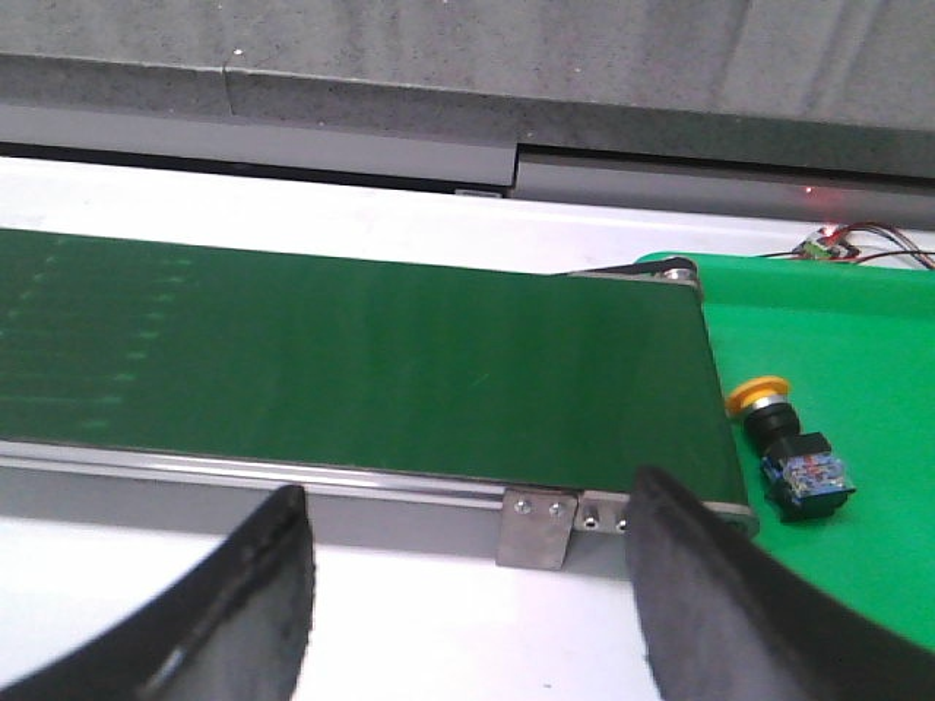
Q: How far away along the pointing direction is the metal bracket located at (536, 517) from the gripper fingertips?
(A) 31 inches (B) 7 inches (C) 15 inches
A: (B)
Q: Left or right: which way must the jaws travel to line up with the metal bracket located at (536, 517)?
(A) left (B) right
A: (B)
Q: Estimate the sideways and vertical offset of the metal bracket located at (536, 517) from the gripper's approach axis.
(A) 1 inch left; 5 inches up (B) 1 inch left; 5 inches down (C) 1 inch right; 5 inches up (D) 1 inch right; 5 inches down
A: (D)
